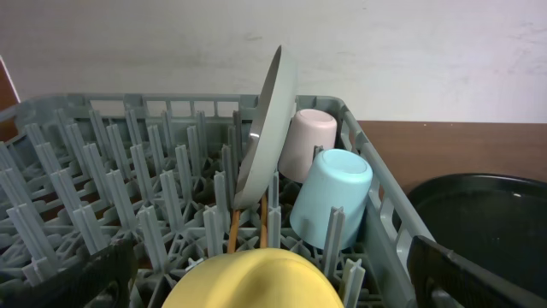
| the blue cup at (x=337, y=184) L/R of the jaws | Right |
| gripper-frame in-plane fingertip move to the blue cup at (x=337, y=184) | Right: 5.7 cm, down: 6.1 cm |
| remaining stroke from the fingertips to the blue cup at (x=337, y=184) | 14.1 cm |
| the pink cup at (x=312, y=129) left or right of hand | Right |
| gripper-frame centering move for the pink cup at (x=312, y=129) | Right: 4.8 cm, down: 5.2 cm |
